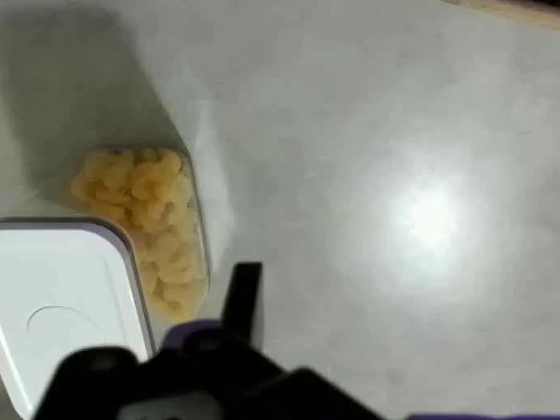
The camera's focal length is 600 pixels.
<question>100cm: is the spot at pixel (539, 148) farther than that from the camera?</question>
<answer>No</answer>
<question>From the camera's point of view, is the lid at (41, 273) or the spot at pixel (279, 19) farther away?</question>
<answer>The spot at pixel (279, 19)</answer>
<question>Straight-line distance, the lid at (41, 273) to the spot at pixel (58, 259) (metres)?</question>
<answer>0.016m</answer>
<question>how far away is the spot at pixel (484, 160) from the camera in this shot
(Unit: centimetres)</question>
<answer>46.1cm</answer>
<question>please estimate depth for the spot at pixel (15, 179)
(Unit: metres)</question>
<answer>0.538m</answer>
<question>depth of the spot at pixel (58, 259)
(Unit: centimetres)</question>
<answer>35.9cm</answer>
